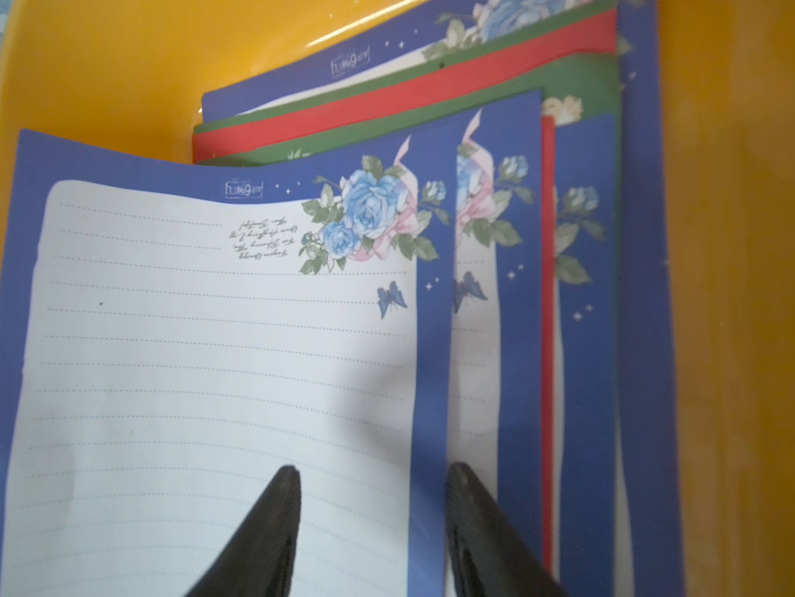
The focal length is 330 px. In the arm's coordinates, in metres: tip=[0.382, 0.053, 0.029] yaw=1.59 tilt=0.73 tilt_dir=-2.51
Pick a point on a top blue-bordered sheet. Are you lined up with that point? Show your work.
Top blue-bordered sheet: pixel (203, 386)
Spot straight below the gripper: (375, 478)
Error right in the image ≈ -0.065 m
Error up in the image ≈ 0.022 m
Image right, in the arm's axes = (cos(yaw), sin(yaw)) = (cos(1.59), sin(1.59)) = (-0.019, 1.000)
Image up, in the arm's axes = (-sin(yaw), cos(yaw)) = (-1.000, -0.019)
Move = error right · image right + error up · image up = -0.065 · (-0.019, 1.000) + 0.022 · (-1.000, -0.019) = (-0.021, -0.065) m
Goal = tip + move = (0.382, 0.053) + (-0.021, -0.065) = (0.361, -0.012) m
Length of the move = √((-0.021)² + (-0.065)²) = 0.068 m
Lined up (within 0.02 m)? 0.068 ≥ 0.02, so no
